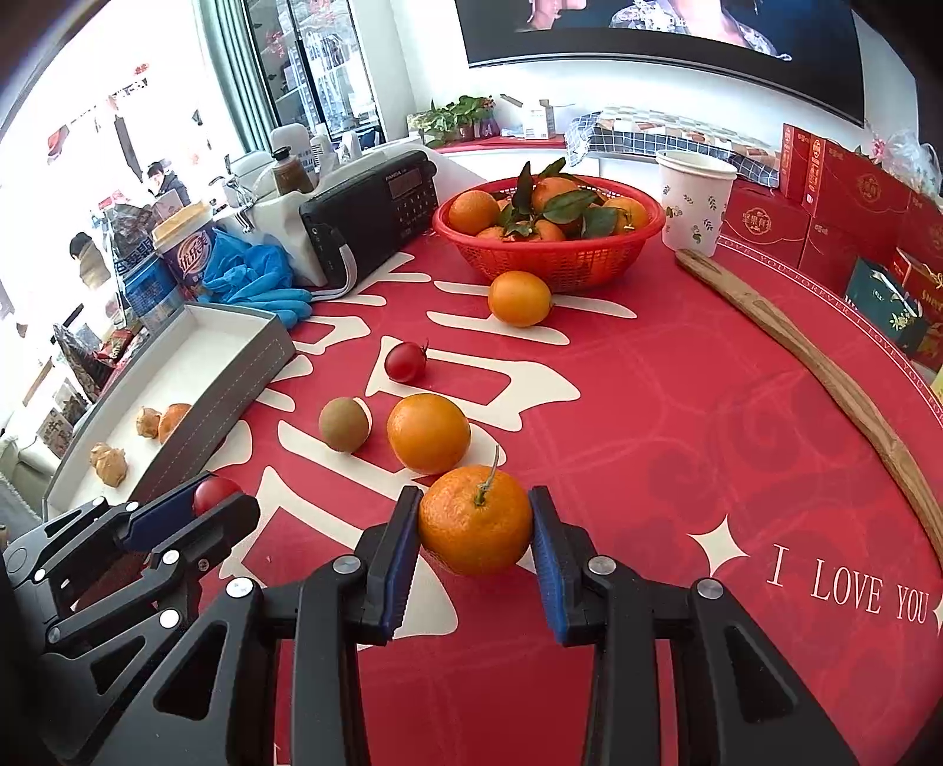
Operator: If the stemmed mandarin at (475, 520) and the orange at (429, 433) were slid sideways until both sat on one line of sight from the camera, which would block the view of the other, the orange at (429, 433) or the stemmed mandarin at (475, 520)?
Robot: The stemmed mandarin
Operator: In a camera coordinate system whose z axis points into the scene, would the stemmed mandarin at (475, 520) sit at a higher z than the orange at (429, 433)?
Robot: No
